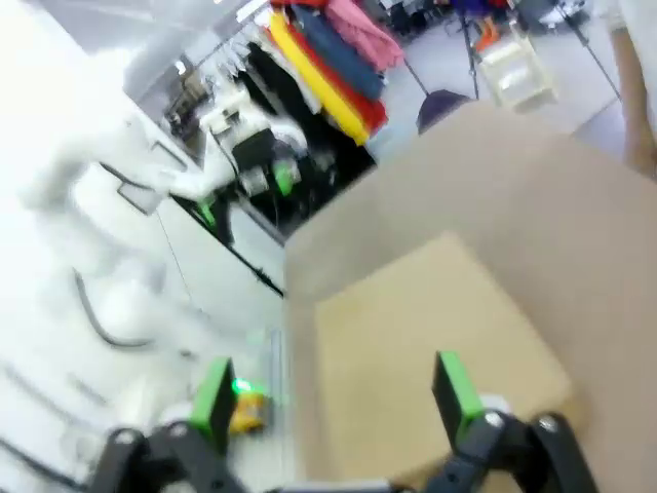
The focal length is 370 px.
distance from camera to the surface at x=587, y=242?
around 35.2 centimeters
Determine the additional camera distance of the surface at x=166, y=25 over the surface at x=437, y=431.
around 316.0 centimeters
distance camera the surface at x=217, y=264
around 109.9 centimeters
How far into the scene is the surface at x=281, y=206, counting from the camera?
around 333.3 centimeters
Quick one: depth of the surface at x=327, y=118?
around 169.7 centimeters
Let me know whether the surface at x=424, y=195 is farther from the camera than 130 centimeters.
no
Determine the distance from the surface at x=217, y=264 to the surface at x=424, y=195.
around 69.6 centimeters
